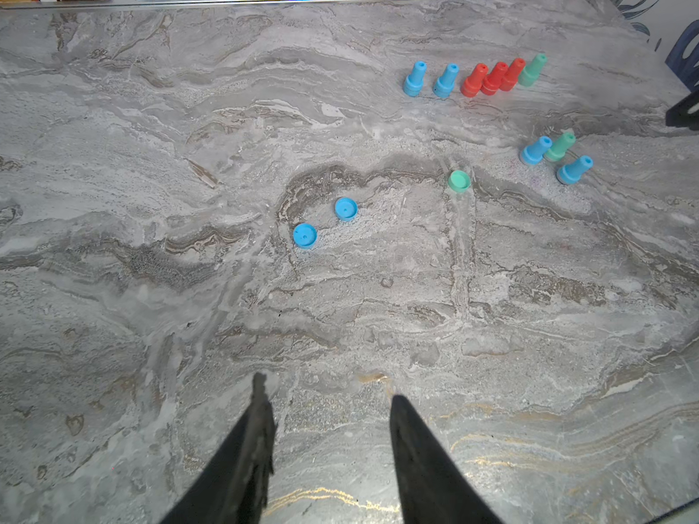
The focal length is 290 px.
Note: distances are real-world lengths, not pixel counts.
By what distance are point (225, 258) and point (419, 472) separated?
275 millimetres

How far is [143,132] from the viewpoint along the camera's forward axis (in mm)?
336

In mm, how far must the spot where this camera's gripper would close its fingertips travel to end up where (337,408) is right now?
194

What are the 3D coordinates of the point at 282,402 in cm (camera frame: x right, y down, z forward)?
(-6.2, 11.8, 26.8)

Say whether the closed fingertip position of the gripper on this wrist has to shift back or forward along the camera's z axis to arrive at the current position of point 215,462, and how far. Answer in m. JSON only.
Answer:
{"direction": "back", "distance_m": 0.030}

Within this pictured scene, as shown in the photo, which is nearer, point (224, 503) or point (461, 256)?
point (224, 503)

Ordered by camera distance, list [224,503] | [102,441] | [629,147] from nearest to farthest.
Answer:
1. [224,503]
2. [102,441]
3. [629,147]

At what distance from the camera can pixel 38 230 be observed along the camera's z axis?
0.278m

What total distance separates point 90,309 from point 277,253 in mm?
180

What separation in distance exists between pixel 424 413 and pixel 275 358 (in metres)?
0.148

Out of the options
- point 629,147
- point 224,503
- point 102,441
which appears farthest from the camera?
point 629,147

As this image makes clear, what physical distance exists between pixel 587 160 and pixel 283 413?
0.453 m

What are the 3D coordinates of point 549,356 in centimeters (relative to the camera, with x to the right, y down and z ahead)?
(20.8, 9.2, 32.7)

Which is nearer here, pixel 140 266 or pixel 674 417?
pixel 140 266

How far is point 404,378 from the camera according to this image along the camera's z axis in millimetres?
294

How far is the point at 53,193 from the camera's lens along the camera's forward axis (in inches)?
11.53

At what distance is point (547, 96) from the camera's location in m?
0.472

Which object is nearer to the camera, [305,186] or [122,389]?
[122,389]

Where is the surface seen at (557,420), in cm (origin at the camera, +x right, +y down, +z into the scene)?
(19.9, 14.3, 30.6)

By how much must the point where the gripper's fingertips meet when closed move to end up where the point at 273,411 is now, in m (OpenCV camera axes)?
(-0.063, 0.078, 0.167)

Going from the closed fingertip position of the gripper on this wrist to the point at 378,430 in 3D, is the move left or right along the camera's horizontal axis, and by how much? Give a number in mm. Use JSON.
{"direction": "right", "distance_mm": 31}

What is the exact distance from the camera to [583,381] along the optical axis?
324mm

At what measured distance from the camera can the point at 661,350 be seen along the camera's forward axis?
1.149 feet

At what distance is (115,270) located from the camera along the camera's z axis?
0.279 metres

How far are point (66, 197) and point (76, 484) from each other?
25.5cm

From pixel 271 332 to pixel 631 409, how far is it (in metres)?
0.369

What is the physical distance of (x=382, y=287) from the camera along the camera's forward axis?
12.63 inches
